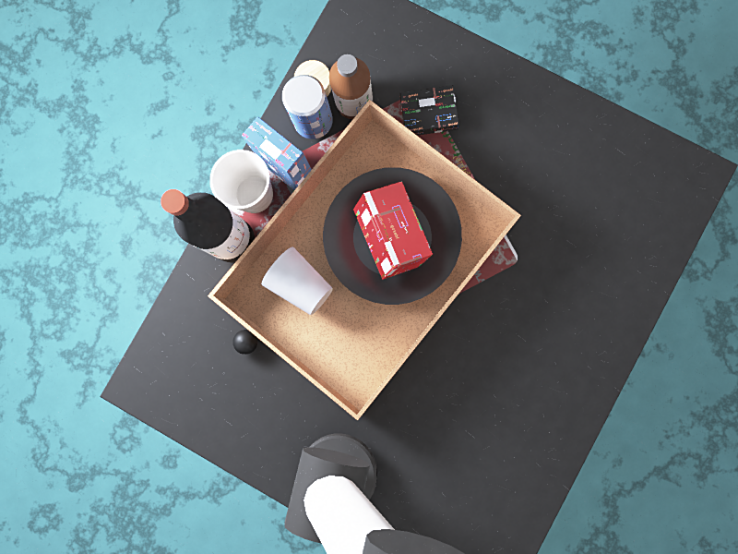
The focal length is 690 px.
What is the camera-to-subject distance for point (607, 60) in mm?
1913

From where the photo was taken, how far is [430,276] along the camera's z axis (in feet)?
3.642

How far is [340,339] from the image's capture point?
1121 millimetres

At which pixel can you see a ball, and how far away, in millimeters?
(244, 342), 1092 millimeters

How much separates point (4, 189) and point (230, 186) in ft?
3.831

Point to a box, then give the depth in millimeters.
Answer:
(277, 153), 990 millimeters

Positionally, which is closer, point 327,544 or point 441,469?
point 327,544

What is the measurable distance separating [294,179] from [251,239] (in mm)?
143

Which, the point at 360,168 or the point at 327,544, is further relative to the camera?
the point at 360,168

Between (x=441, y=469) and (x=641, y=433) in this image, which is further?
(x=641, y=433)

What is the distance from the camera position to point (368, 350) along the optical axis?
111.7 centimetres

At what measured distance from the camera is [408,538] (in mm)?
614

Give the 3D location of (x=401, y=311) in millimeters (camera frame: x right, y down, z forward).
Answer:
(53, 56, 1121)

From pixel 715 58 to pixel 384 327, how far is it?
1.396 metres

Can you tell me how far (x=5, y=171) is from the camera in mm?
1963

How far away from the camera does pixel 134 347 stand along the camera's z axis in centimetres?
114.0

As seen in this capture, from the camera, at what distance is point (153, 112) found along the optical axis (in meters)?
1.961

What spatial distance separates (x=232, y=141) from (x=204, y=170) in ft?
0.369

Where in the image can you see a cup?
(297,282)

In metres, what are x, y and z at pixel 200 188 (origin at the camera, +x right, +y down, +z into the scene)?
(-0.473, -0.248, 1.930)
